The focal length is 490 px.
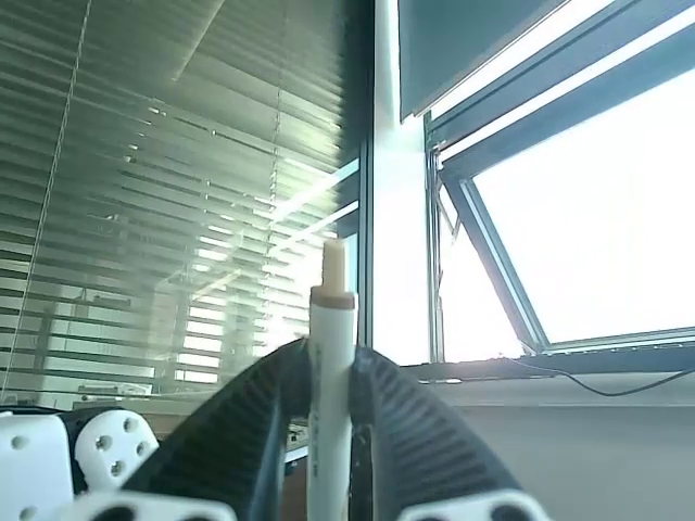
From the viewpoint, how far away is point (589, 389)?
18.58 inches

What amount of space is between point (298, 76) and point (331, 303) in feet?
3.116

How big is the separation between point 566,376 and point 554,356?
0.022m

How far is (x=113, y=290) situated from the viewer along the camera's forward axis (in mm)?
710

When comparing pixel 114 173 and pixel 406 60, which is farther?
pixel 406 60

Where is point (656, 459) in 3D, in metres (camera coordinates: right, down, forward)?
(0.274, 0.184, 0.454)

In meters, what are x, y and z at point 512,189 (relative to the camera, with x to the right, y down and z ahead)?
(0.295, -0.140, 0.956)

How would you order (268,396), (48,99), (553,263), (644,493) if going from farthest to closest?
1. (553,263)
2. (48,99)
3. (644,493)
4. (268,396)

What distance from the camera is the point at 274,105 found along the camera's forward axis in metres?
0.938

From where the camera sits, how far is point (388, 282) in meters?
0.926

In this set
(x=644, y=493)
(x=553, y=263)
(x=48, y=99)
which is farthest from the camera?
(x=553, y=263)

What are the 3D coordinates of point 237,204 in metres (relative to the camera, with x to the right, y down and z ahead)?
(-0.215, -0.098, 0.853)

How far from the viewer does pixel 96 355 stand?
675mm

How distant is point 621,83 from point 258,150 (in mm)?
625

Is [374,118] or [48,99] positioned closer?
[48,99]

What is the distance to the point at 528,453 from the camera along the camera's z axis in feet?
1.818

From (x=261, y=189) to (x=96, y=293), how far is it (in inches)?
12.74

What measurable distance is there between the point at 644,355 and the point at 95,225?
2.323ft

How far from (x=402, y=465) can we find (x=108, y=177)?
2.538 ft

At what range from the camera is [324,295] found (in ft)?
0.392

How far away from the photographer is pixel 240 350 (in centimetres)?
79.0

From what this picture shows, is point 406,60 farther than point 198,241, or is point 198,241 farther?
point 406,60

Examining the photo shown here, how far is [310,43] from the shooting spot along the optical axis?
1.016 metres
